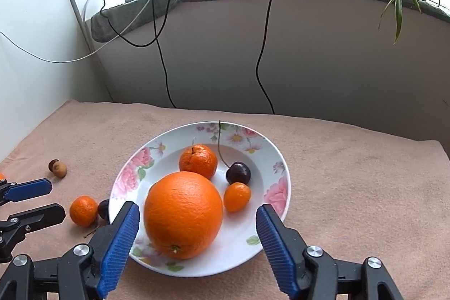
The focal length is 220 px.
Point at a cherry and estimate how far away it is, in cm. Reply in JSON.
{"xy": [238, 173], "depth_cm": 21.4}
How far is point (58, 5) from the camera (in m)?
0.423
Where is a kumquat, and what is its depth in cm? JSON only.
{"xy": [237, 197], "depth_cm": 19.3}
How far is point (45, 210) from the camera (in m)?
0.151
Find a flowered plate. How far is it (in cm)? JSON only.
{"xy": [280, 174], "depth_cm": 19.3}
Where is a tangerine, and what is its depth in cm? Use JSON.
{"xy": [197, 161], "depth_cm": 22.1}
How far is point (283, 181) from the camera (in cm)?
18.5
